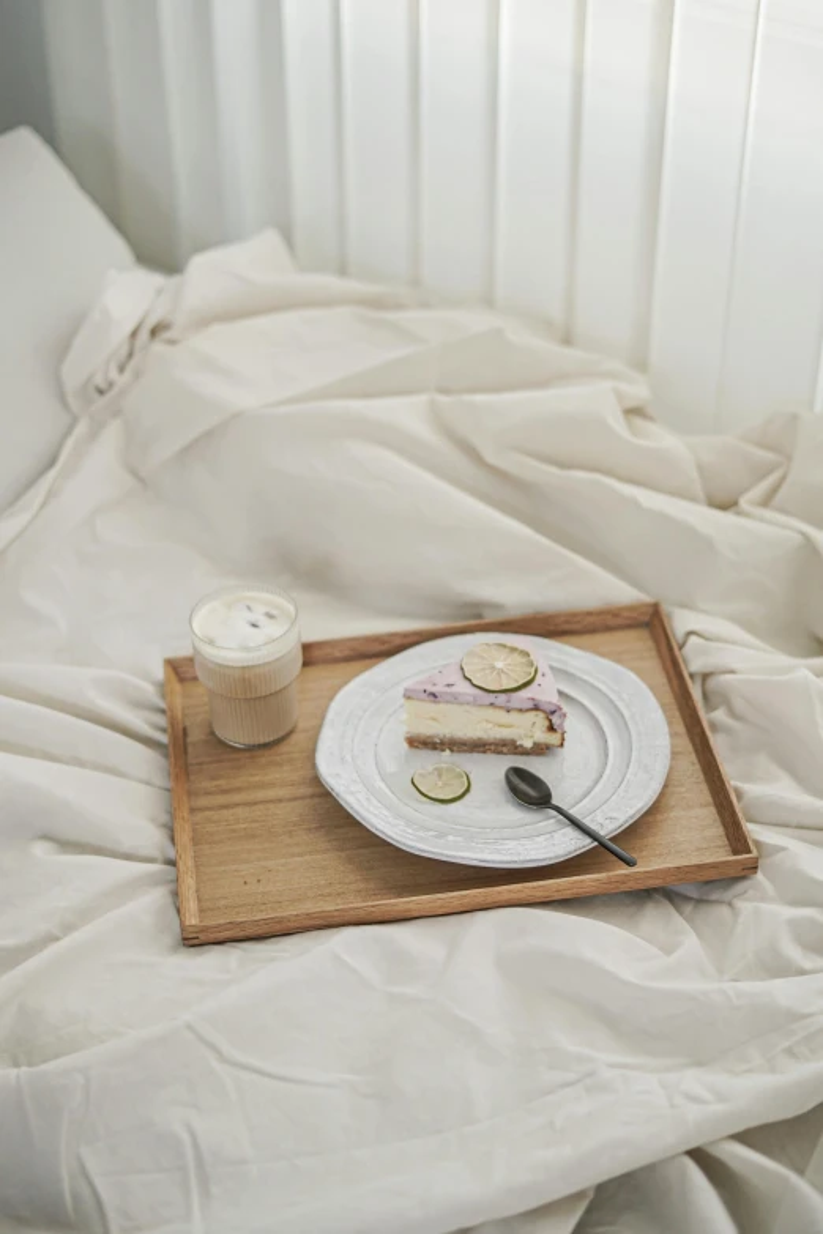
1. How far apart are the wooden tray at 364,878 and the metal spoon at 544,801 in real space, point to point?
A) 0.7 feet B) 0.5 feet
B
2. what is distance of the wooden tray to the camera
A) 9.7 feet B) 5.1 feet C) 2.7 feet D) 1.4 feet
B
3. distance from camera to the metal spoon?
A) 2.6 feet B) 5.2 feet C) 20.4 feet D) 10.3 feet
B
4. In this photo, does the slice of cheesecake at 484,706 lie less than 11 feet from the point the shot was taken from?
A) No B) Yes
B
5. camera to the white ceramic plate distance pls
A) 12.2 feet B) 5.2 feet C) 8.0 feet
B
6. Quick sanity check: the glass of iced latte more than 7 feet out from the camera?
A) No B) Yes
A
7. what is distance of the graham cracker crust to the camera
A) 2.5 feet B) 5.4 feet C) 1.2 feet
B
